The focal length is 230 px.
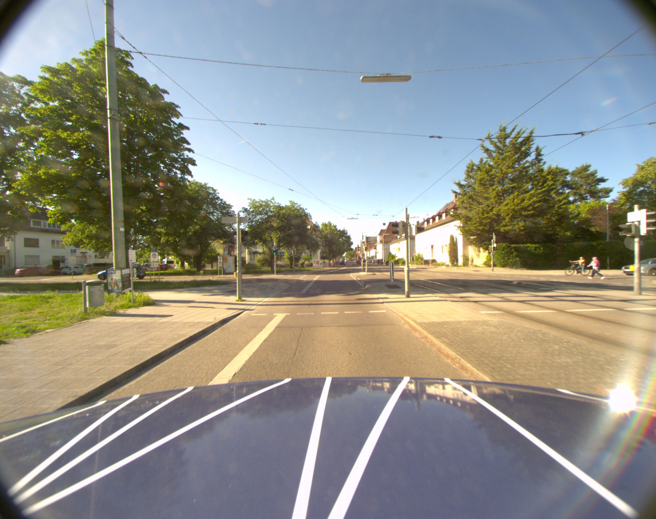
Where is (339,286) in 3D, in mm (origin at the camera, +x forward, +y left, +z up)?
(13999, -636, -1487)

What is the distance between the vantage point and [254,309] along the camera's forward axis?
824 centimetres

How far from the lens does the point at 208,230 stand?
93.9 feet

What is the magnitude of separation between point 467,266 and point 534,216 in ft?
29.5

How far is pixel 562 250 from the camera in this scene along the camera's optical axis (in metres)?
24.9

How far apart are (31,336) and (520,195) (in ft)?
115

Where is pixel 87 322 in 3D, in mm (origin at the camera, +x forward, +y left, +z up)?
(6164, 6475, -1606)

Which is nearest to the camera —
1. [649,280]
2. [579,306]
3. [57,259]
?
[579,306]

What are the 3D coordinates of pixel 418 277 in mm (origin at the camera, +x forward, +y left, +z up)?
(18648, -7222, -1261)

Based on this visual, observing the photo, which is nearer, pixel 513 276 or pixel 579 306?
pixel 579 306

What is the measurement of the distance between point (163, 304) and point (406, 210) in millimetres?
9889

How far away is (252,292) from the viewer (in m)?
12.4

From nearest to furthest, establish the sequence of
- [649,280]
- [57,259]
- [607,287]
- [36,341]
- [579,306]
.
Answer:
[36,341], [579,306], [607,287], [649,280], [57,259]

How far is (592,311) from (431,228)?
41752mm

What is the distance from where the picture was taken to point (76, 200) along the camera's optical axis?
35.5 feet

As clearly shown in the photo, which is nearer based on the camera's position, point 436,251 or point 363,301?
point 363,301

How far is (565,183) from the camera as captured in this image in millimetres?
43078

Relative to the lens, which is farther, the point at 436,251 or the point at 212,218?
the point at 436,251

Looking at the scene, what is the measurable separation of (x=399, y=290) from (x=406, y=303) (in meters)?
3.17

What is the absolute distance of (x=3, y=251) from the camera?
3417 centimetres

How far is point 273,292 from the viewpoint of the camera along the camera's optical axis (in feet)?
40.0

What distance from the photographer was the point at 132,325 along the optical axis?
19.7ft

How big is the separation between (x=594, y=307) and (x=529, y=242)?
83.7ft
